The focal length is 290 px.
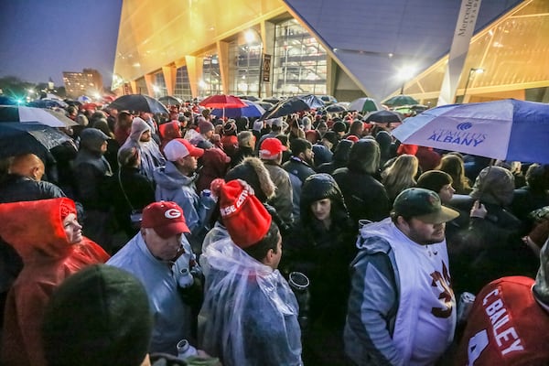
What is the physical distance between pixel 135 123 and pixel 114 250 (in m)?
1.85

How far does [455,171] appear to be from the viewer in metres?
3.50

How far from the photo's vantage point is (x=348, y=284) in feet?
9.17

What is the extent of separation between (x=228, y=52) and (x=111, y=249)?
4471 centimetres

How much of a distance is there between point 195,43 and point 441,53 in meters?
34.5

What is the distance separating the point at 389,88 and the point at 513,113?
95.7ft

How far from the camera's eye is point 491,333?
1.32 meters

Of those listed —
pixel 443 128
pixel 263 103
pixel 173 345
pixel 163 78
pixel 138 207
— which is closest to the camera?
pixel 173 345

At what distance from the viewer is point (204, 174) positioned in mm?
3965

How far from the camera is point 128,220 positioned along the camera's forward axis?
129 inches

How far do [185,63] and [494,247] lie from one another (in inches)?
2193

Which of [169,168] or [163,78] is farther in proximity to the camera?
[163,78]

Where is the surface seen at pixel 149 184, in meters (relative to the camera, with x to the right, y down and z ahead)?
(-1.37, 0.02, 3.14)

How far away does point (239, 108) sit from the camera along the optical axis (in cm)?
834

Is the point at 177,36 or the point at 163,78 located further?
the point at 163,78

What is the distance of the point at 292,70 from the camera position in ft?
124

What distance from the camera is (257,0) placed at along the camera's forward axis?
3497cm

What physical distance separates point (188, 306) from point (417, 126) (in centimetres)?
259

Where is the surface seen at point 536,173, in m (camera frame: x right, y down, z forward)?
(2.79, -0.10, 3.05)

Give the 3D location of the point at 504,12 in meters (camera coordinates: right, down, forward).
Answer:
(20.01, -14.83, 24.95)

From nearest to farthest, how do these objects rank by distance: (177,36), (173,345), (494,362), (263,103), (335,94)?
(494,362) < (173,345) < (263,103) < (335,94) < (177,36)

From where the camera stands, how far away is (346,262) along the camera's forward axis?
8.98 feet

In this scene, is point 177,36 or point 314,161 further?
point 177,36
